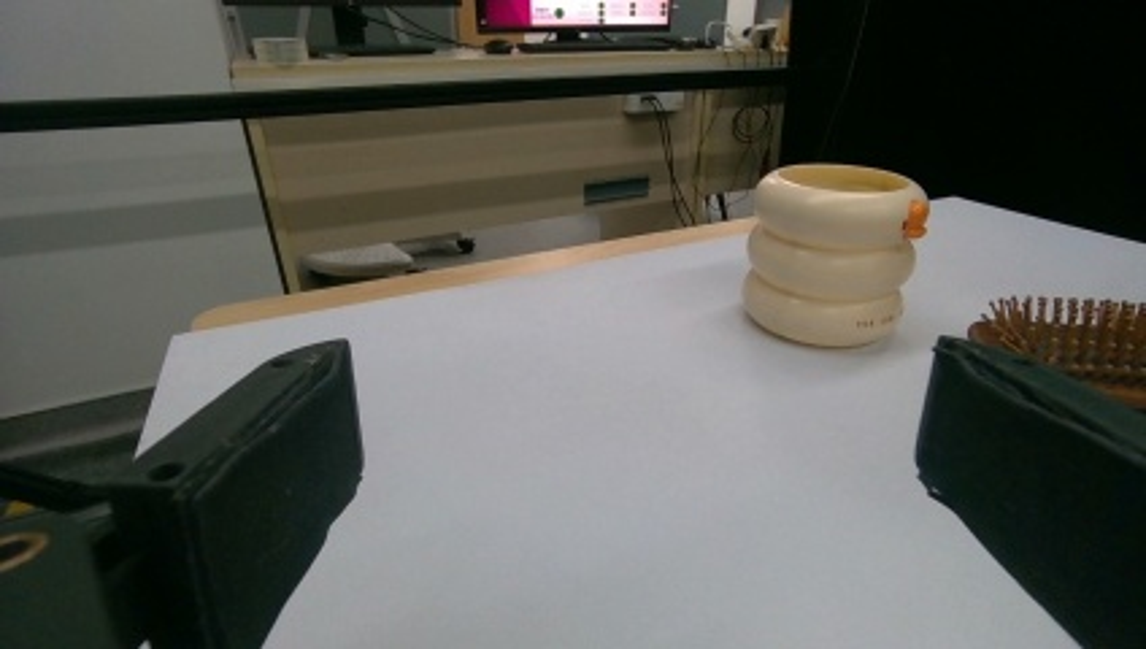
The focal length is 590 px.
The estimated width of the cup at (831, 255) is 10 cm.
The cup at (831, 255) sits 34 cm from the camera.
